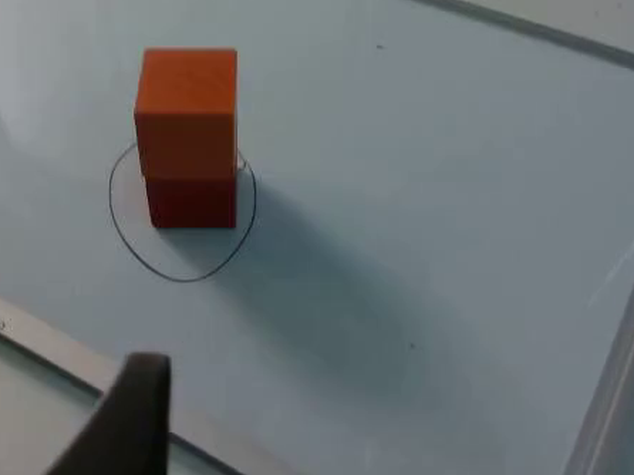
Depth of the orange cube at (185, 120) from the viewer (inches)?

Around 16in.

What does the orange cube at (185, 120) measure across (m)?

Just about 0.05m.

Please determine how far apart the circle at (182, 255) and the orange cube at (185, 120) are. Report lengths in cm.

The distance is about 9cm.

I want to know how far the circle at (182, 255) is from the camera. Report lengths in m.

I'd estimate 0.48m.

